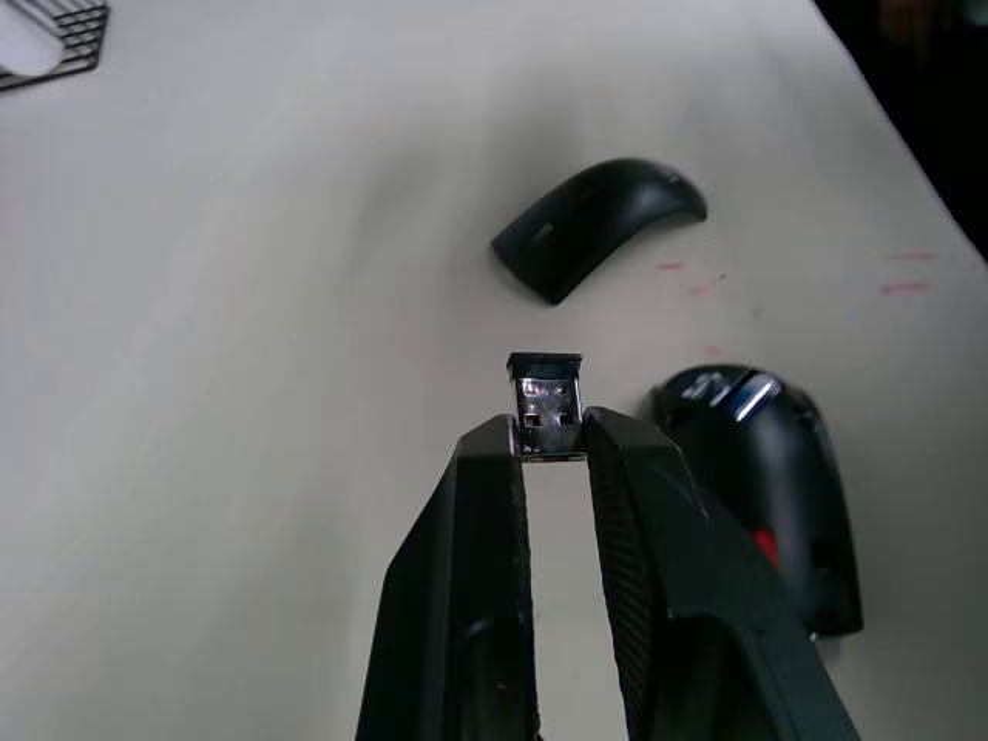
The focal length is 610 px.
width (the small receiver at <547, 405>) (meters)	0.01
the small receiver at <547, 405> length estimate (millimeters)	18
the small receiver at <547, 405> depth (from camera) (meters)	0.10
